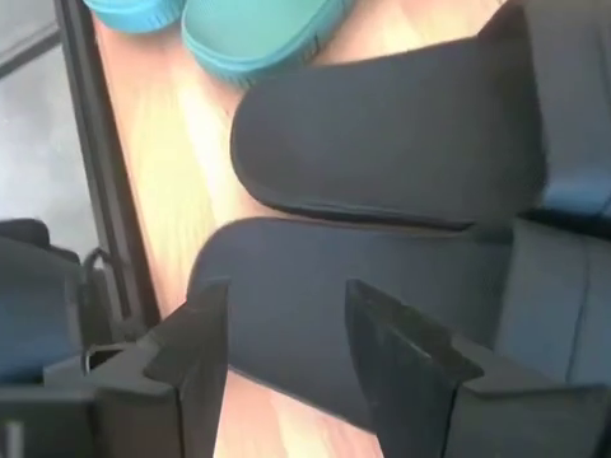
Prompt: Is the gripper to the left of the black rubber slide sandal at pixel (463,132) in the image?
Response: Yes

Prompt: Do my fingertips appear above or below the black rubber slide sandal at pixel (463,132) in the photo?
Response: Below

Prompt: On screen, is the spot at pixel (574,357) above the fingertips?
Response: No

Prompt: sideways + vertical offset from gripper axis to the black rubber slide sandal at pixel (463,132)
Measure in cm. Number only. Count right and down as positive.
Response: (7.6, -3.3)

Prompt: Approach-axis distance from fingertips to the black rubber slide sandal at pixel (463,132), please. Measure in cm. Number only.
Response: 7.8

